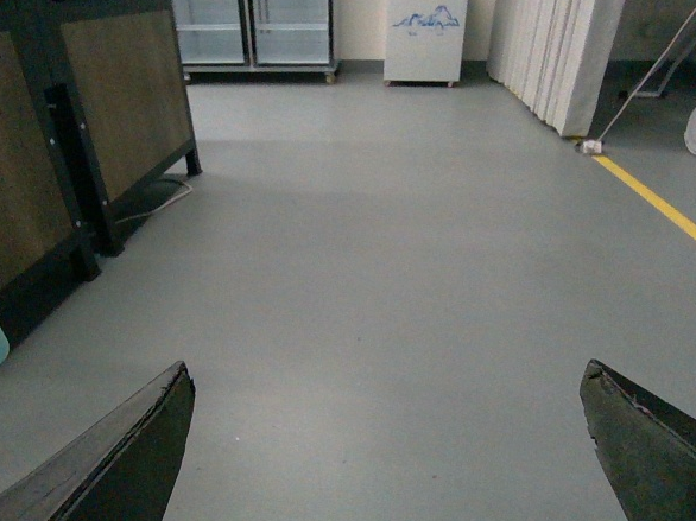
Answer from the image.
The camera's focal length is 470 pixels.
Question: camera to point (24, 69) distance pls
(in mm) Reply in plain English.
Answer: It's roughly 940 mm from the lens.

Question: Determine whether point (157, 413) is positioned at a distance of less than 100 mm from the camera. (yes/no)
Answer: Yes

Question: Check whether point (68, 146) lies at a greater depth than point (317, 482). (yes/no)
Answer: Yes

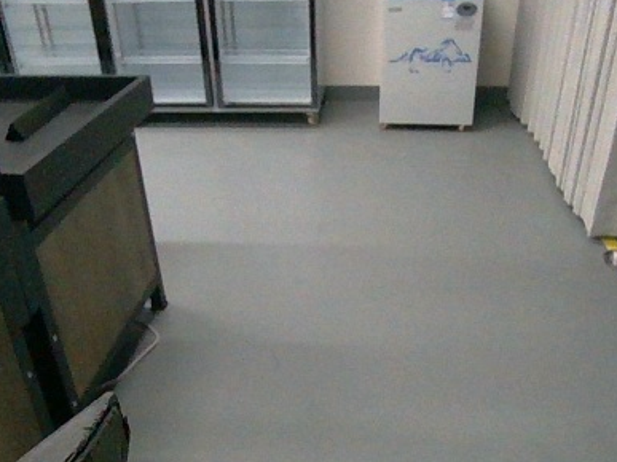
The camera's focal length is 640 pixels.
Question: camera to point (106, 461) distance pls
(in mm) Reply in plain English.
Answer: It's roughly 89 mm from the lens.

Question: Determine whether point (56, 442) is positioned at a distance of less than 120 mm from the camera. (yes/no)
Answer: Yes

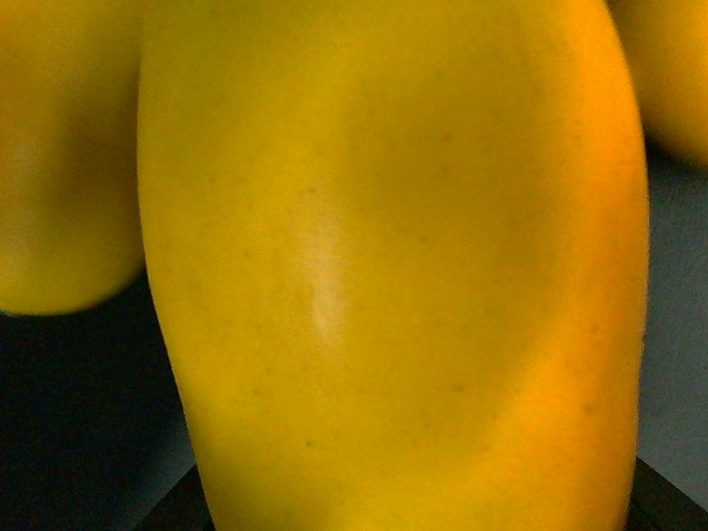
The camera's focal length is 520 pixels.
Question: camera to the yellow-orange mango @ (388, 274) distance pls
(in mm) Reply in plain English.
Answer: It's roughly 53 mm from the lens.

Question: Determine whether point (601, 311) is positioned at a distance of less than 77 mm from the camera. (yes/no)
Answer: Yes

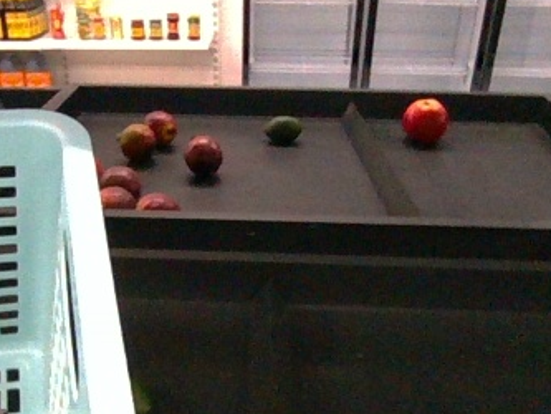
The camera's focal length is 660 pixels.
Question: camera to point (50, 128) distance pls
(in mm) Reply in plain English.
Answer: It's roughly 395 mm from the lens.

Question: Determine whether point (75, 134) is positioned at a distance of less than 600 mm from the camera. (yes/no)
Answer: Yes

